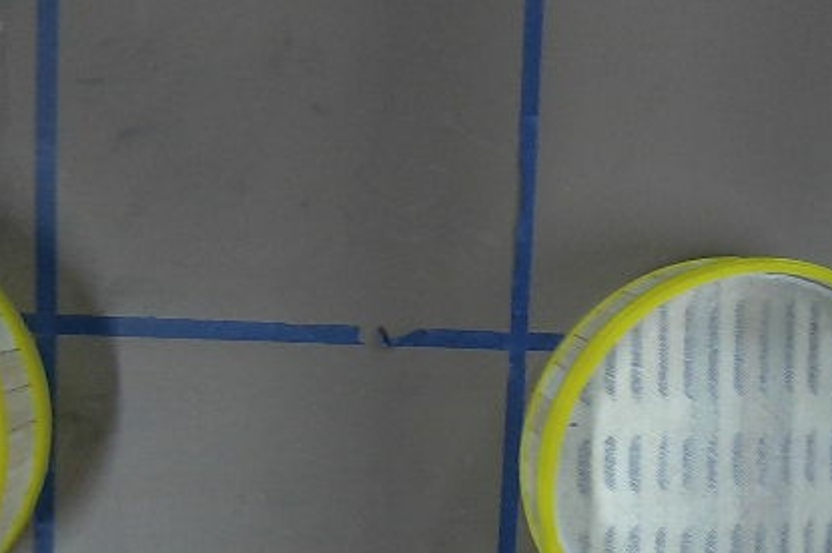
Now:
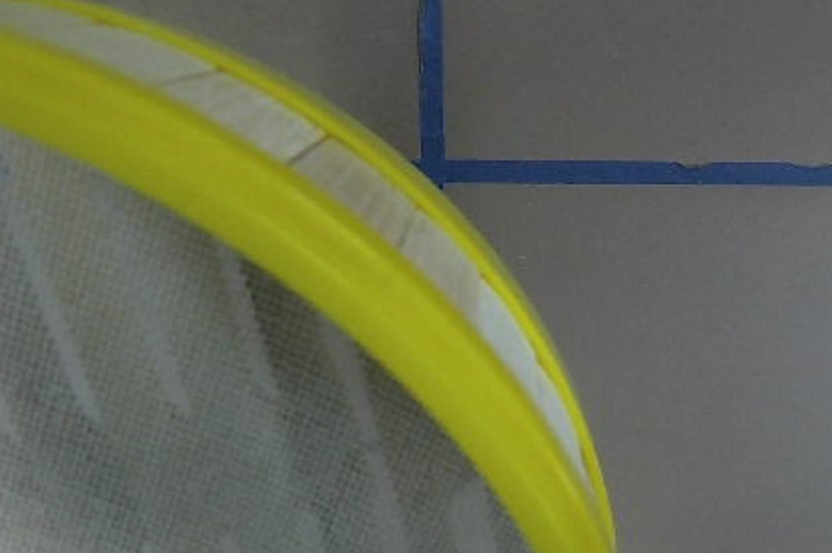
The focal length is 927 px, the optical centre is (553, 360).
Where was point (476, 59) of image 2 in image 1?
[557, 254]
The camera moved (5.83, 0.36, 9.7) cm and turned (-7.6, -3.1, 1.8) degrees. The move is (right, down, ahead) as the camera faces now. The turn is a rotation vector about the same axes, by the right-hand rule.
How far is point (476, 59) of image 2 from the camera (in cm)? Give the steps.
In image 1: (557, 254)
Lens distortion: small
With the camera's turn undone = (557, 254) rotated by (7.6, 3.1, -1.8) degrees = (603, 126)
Disparity in x = 603 - 476 = 127 px
Pixels from centre = 603 - 553 = 50 px
Depth = (focal length * move right - pixels from centre * move ahead) / disparity = (927 * 5.83 - 50 * 9.7) / 127 = (5404.41 - 485) / 127 = 4919.41 / 127 = 38.7 cm
